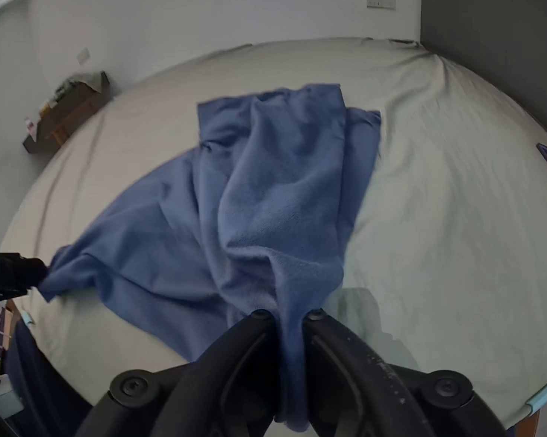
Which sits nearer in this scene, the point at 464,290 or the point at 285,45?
the point at 464,290

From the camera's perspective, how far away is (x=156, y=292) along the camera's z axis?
157 mm

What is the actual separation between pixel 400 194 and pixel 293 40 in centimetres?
122.4

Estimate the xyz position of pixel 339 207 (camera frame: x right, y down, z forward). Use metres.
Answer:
(0.060, -0.010, 0.186)

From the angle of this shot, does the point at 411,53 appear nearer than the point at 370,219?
No

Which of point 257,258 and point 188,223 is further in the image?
point 188,223

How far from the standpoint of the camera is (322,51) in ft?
2.059

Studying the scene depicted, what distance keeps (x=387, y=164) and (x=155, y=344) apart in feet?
0.979

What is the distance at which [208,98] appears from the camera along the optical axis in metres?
0.454

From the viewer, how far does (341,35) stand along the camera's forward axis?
88.1cm

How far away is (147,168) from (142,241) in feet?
0.575

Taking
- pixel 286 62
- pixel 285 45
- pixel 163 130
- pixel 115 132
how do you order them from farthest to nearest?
pixel 285 45 > pixel 286 62 > pixel 115 132 > pixel 163 130

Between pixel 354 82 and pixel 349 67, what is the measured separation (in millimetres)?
144

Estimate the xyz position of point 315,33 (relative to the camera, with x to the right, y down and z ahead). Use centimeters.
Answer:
(21.6, -108.2, 90.2)

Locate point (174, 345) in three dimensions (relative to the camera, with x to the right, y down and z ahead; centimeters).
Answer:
(-7.8, 9.7, 13.4)

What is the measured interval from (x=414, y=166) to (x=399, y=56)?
695mm

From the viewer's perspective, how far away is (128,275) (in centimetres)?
16.8

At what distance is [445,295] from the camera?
12.7cm

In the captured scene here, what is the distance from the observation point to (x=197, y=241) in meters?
0.177

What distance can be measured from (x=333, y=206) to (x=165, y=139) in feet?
1.149

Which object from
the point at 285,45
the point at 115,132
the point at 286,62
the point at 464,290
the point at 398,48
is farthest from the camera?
the point at 285,45

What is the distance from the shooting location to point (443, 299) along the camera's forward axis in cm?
12.6

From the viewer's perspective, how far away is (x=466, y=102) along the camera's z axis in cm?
28.7
